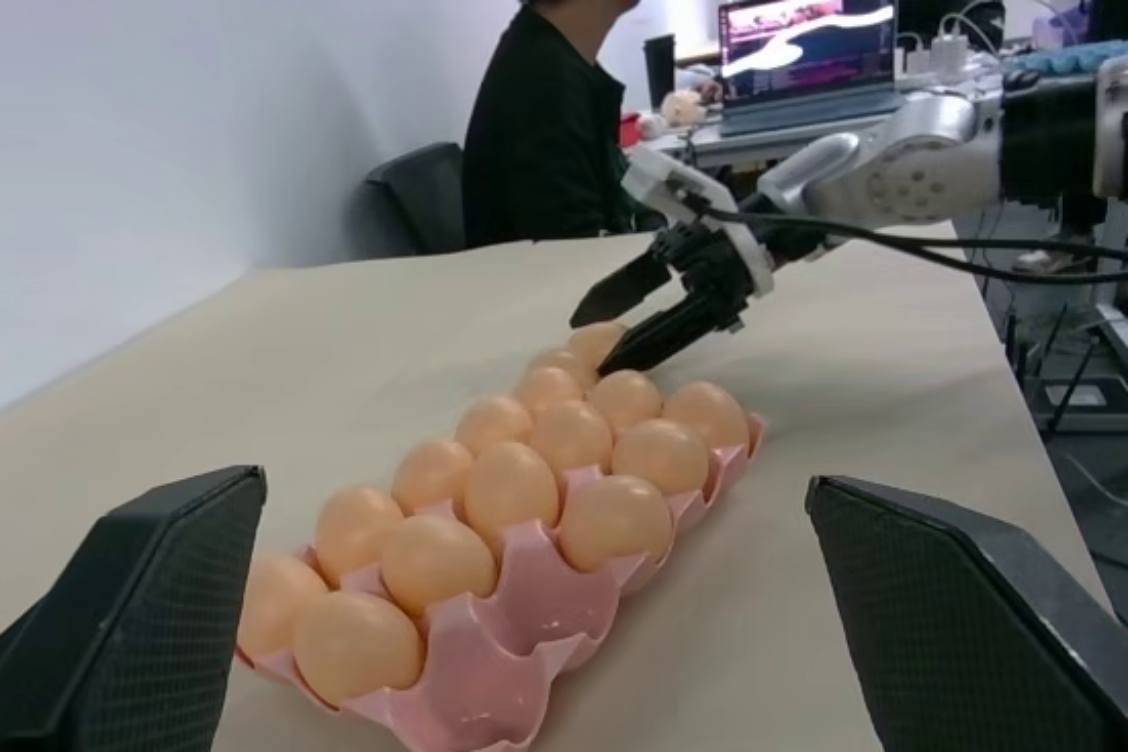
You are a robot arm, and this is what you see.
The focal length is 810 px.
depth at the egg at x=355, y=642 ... 24.6 centimetres
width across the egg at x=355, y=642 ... 3.8 centimetres
